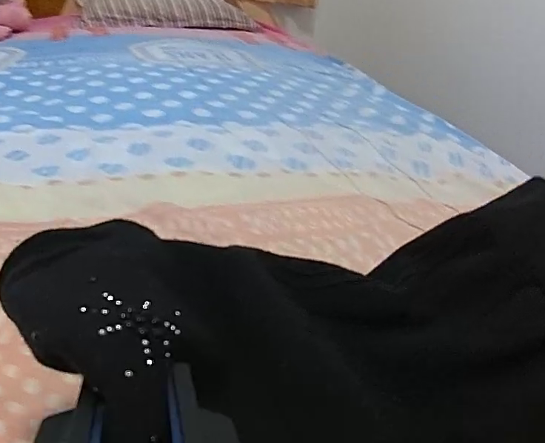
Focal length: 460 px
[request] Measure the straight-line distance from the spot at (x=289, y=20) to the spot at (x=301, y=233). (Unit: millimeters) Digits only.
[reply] 1801
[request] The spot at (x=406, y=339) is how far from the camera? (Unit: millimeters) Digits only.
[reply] 200
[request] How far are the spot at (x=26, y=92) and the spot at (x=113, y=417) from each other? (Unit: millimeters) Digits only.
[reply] 713
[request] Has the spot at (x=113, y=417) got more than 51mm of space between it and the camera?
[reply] yes
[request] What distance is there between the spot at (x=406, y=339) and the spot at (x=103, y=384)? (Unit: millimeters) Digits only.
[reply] 144
